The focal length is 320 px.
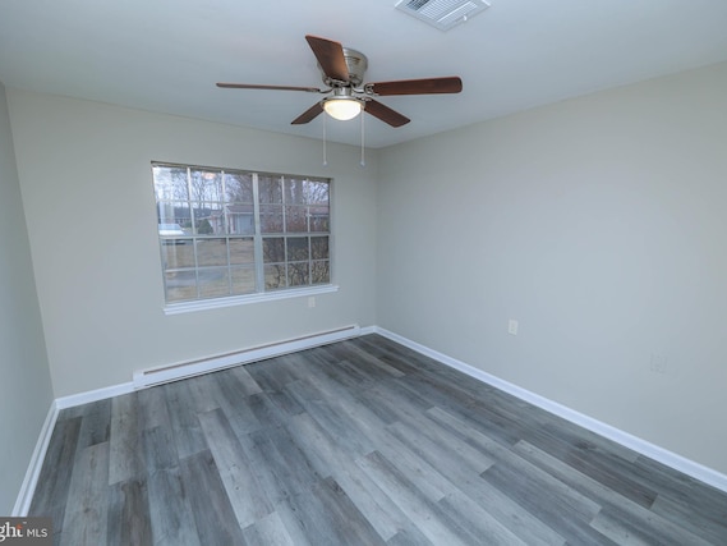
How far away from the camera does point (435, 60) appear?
72.0 inches

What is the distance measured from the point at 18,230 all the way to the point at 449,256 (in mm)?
3387

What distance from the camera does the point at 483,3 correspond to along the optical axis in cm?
132

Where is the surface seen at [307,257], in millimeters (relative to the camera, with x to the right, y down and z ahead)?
(-673, -184, 3921)

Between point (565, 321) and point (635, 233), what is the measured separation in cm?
79

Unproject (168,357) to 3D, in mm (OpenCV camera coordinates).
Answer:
(-1842, 796, 3116)

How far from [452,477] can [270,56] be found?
8.79 feet

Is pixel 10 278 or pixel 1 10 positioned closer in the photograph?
pixel 1 10

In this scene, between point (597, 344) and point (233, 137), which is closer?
point (597, 344)

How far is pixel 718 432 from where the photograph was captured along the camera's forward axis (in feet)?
6.07

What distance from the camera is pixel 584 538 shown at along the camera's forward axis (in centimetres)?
156

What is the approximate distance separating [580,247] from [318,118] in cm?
239

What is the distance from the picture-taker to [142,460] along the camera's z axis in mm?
2114

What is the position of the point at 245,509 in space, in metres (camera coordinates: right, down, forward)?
(-0.63, 1.27, 1.76)

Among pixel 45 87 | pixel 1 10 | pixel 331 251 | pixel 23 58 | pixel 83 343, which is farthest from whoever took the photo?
pixel 331 251

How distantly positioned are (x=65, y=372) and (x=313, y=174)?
285 cm

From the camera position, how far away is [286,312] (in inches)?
147

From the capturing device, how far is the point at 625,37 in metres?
1.54

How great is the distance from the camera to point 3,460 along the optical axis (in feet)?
5.30

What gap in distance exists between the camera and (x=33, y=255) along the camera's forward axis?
249cm

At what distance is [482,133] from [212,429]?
328 centimetres

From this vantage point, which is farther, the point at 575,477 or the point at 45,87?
the point at 45,87

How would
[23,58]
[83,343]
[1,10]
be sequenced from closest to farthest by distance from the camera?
[1,10] < [23,58] < [83,343]
